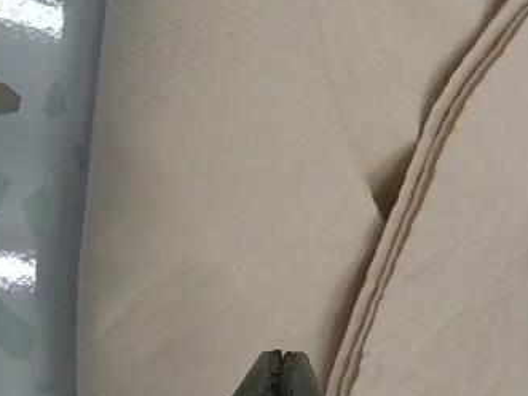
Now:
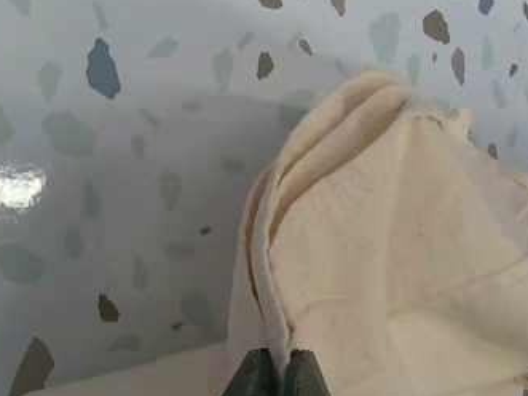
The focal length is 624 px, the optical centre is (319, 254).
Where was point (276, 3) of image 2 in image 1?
out of view
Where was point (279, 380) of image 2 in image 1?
on the gripper
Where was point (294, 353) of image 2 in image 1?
on the gripper
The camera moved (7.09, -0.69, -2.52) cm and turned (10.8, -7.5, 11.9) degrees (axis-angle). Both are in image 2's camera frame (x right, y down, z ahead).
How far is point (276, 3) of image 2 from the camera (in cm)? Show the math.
Same point in image 1: out of view, so can't triangulate
Depth ≈ 28.0 cm
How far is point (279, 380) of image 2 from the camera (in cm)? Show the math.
Same point in image 1: it moves with the camera, so can't triangulate
Depth ≈ 12.4 cm
